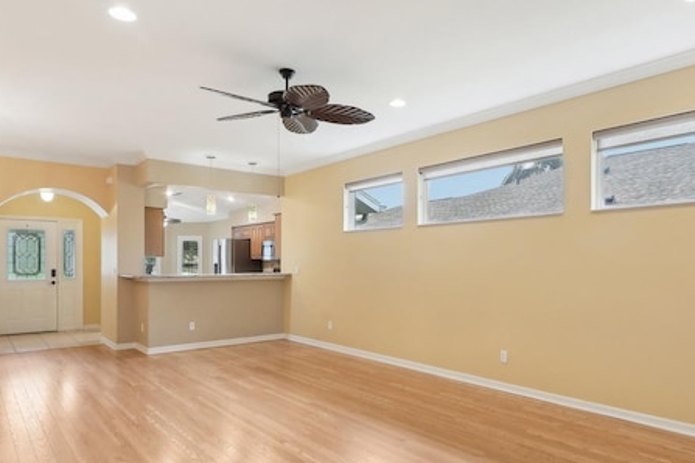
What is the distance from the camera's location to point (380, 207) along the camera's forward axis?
6.16 metres

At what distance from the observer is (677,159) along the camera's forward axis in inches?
134

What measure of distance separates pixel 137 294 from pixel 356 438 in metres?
4.90

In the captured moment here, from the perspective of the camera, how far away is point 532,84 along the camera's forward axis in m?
3.98

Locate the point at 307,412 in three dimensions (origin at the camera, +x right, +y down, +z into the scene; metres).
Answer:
(-0.34, 1.54, 3.75)

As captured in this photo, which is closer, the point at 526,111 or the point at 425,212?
the point at 526,111

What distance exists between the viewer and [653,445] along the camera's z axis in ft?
9.58

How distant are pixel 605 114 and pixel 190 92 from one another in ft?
12.0

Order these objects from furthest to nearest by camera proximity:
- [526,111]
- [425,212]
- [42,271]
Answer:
1. [42,271]
2. [425,212]
3. [526,111]

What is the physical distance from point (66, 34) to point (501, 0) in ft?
9.44

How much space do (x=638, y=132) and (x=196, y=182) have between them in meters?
5.89

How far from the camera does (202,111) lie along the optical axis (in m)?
4.80

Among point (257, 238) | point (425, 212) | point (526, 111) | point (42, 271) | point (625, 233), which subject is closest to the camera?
point (625, 233)

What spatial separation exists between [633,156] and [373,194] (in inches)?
130

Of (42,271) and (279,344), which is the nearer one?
(279,344)

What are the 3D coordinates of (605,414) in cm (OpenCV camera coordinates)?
(216, 153, 354)

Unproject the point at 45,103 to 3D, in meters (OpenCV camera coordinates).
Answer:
(-2.89, -1.22, 4.65)

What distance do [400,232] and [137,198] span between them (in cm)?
411

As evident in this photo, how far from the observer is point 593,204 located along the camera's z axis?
380 centimetres

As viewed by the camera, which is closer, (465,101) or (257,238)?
(465,101)

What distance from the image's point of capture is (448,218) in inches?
203

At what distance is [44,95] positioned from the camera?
4.44 metres

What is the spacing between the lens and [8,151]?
6488 mm
